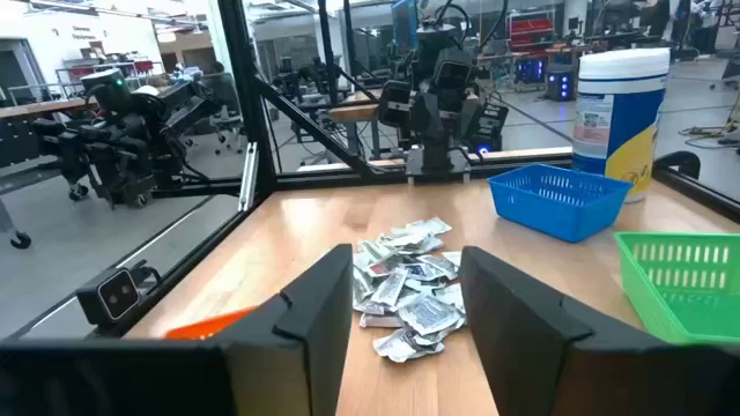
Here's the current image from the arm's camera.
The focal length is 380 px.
Q: Based on the wrist camera image, which vertical direction must the end effector shift to point directly at the packets at <411, 290>?
Answer:
Down, in the image.
How deep is the packets at <411, 290> relative to the fingertips, in the gripper's pointing direction (centimeters)?
Answer:
24.5 cm ahead.
Is the packets at <411, 290> sitting left or right of the fingertips?
Answer:
It's right for the packets at <411, 290>.
